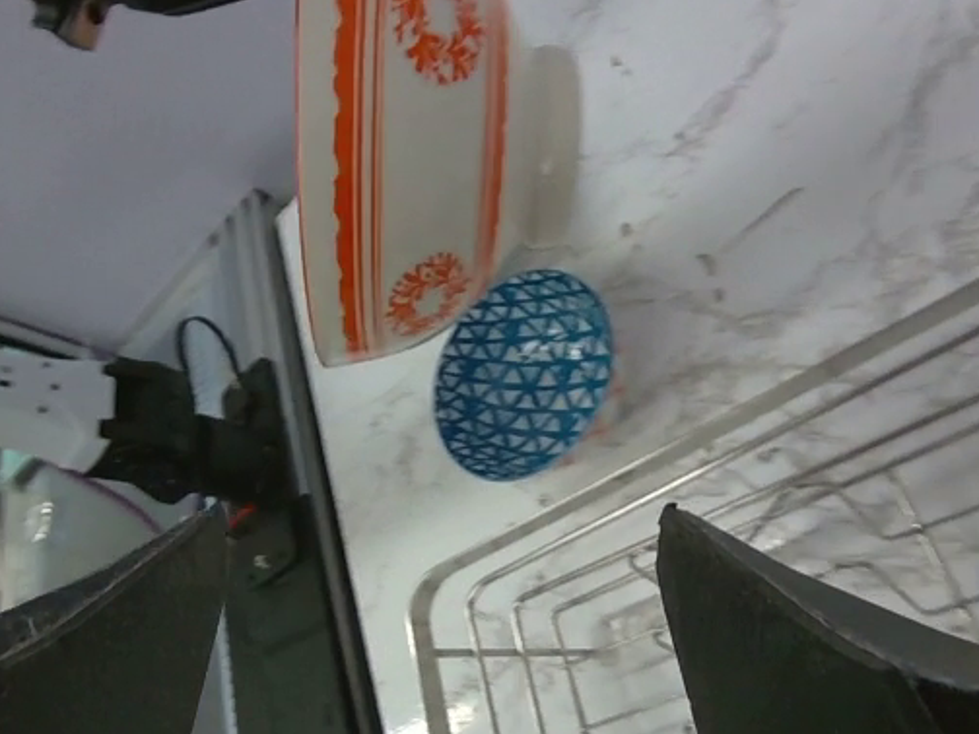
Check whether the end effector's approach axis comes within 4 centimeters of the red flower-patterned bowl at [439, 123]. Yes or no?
No
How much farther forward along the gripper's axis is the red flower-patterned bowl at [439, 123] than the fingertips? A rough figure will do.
I'd say 6 centimeters.
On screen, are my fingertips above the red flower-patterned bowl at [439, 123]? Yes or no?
No.
